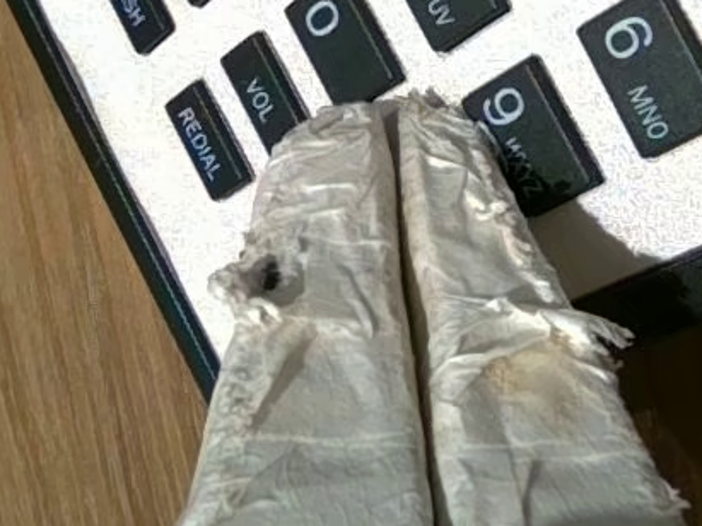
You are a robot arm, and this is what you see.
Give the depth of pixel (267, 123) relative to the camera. The depth is 13.4 cm.
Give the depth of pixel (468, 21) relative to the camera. The depth is 11.4 cm.
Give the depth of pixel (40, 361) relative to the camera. The depth is 21.8 cm.
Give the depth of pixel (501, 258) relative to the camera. The depth is 9.8 cm.
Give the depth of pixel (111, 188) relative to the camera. The depth is 15.6 cm.
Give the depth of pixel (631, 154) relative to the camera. The depth is 11.0 cm.
